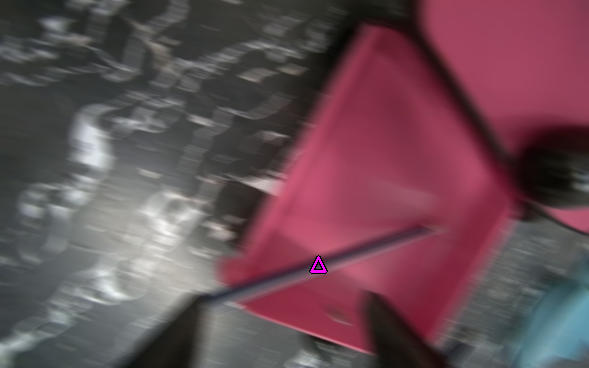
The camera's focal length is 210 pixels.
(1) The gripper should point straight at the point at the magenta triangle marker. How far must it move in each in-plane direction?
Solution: 0.7 inches to the right and 0.0 inches up
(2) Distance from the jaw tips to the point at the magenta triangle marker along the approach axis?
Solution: 0.9 inches
